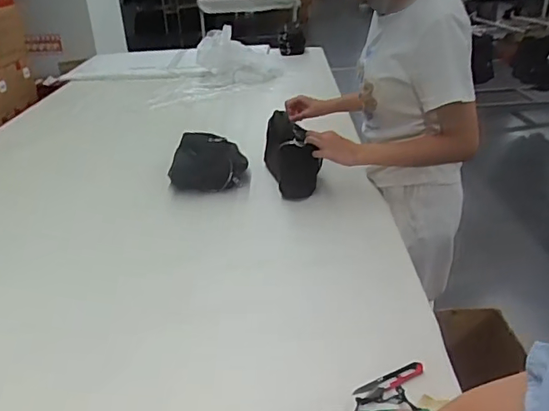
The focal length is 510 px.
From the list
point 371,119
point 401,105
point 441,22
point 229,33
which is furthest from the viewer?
point 229,33

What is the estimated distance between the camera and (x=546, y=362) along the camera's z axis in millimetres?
299

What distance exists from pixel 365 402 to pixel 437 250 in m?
0.710

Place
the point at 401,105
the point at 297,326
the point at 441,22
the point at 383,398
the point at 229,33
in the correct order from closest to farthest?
1. the point at 383,398
2. the point at 297,326
3. the point at 441,22
4. the point at 401,105
5. the point at 229,33

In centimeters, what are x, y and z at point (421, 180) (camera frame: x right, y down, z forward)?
(33.9, -5.8, 119.3)

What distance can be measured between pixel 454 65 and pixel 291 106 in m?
0.491

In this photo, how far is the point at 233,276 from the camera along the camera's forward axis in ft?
3.122

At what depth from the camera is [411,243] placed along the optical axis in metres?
1.224

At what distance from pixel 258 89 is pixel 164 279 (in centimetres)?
167.9

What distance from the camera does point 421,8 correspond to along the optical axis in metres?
1.020

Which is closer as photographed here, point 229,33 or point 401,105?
point 401,105

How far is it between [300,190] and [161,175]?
386mm

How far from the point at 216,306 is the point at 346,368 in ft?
0.787

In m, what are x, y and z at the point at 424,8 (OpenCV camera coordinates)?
(0.294, -0.387, 1.021)

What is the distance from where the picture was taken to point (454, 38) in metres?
1.007

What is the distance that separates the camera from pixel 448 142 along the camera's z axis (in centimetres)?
107.8

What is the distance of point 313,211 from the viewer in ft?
3.963

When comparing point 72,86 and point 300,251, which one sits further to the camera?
point 72,86

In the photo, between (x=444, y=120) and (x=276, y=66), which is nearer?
(x=444, y=120)

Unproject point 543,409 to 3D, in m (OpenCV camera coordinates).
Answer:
(0.148, 0.113, 0.282)

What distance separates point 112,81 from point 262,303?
211.9 cm

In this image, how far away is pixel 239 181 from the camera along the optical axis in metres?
1.323

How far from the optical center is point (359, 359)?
0.795 metres
